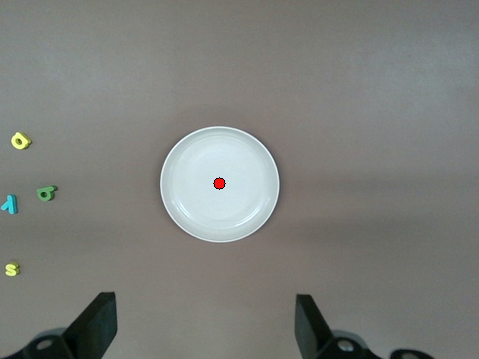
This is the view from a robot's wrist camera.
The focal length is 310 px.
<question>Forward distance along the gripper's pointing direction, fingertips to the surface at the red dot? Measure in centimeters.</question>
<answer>37.0</answer>
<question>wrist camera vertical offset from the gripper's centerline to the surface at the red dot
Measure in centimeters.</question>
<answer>2.8 up</answer>
